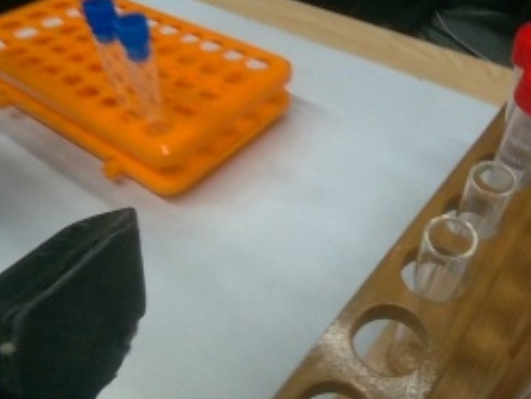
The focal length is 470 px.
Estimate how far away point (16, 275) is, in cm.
6.3
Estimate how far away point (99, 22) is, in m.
0.23
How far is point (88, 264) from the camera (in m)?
0.07
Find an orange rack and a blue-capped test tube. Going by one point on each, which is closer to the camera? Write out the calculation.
Orange rack: at (28, 46), depth: about 34.4 cm
Blue-capped test tube: at (133, 31), depth: about 22.2 cm
Compare the depths: 22.2 < 34.4
Closer: blue-capped test tube
